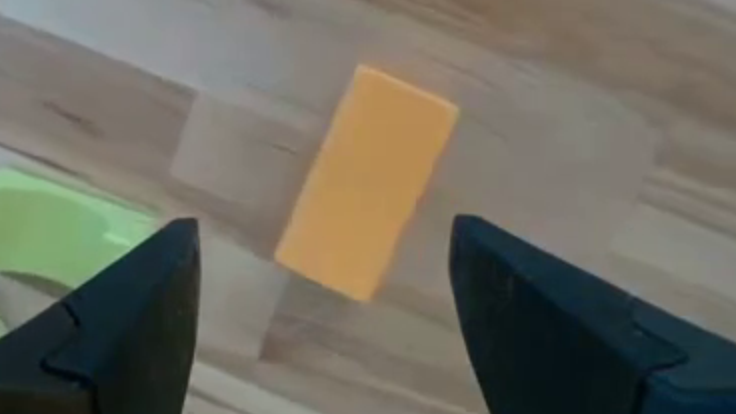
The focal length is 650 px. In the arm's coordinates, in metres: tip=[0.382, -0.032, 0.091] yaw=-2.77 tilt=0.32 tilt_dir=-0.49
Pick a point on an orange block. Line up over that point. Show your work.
Orange block: at (393, 121)
Where the gripper would land: (366, 173)
Offset right in the picture ≈ 0.007 m
Offset up in the picture ≈ 0.015 m
Picture right, in the arm's axes = (cos(yaw), sin(yaw)) = (cos(-2.77), sin(-2.77)) = (-0.932, -0.363)
Picture up, in the arm's axes = (-sin(yaw), cos(yaw)) = (0.363, -0.932)
Move = offset right × picture right + offset up × picture up = 0.007 × (-0.932, -0.363) + 0.015 × (0.363, -0.932) = (-0.001, -0.017) m
Goal = tip + move = (0.382, -0.032) + (-0.001, -0.017) = (0.381, -0.049) m
Distance to move = √((-0.001)² + (-0.017)²) = 0.017 m
Lined up before the move (within 0.02 m)? 0.017 < 0.02, so yes
